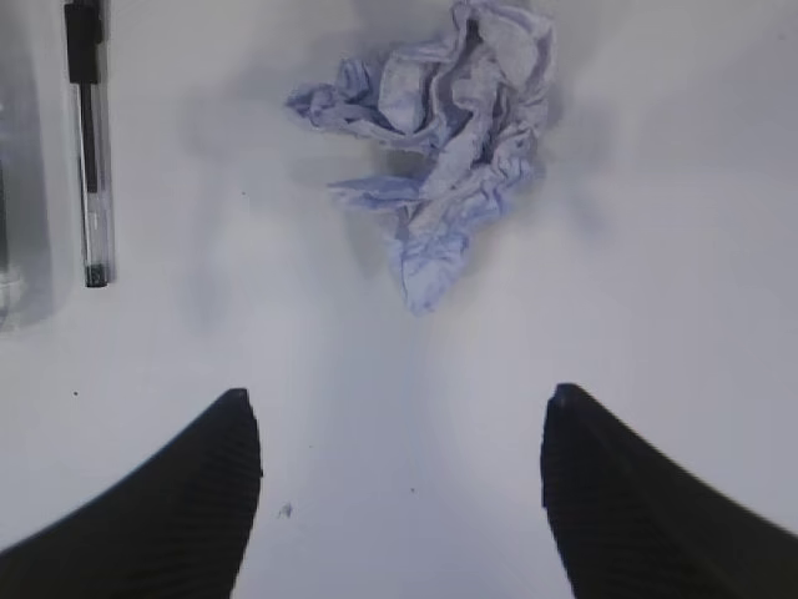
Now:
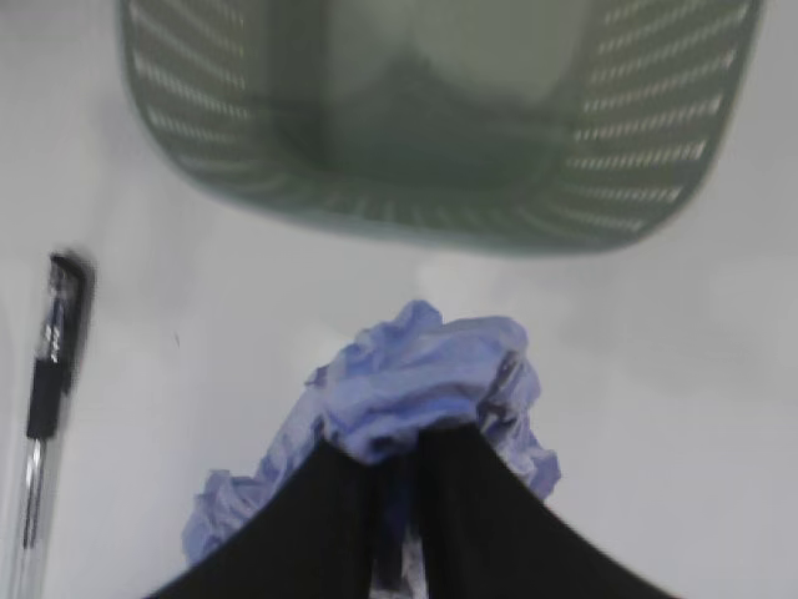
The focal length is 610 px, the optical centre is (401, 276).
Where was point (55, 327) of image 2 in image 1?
out of view
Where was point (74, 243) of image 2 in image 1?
out of view
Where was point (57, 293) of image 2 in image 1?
out of view
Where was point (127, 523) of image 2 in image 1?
[175, 165]
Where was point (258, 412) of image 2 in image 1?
[273, 32]
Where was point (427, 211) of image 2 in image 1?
out of view
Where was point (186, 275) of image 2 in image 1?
out of view
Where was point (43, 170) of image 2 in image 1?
out of view
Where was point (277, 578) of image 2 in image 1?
on the gripper
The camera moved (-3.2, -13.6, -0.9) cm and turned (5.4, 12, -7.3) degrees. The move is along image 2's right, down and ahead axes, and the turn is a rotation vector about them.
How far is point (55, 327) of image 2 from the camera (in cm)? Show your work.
In image 1: out of view, so can't triangulate
Estimated depth ≈ 23.2 cm
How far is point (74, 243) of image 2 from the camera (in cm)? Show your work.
In image 1: out of view, so can't triangulate
Estimated depth ≈ 23.4 cm
